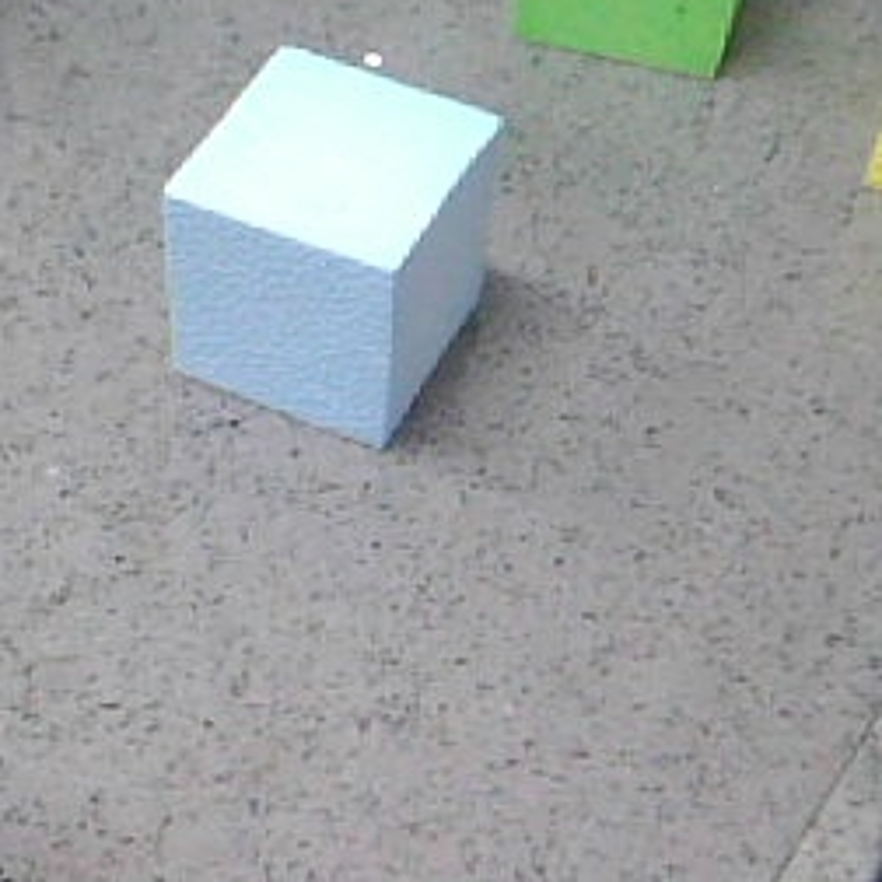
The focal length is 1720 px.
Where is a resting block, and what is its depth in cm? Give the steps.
Pixel: (327, 208)
Endpoints: (265, 403), (381, 77)
Size in the image = √((381 - 265)² + (403 - 77)²) = 346 px
True size ≈ 8.2 cm
Distance from the camera = focal length × true size / size in the image = 1720 × 8.2 / 346 = 40.8 cm
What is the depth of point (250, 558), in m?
0.404
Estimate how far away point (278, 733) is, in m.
0.376
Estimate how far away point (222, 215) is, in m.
0.387
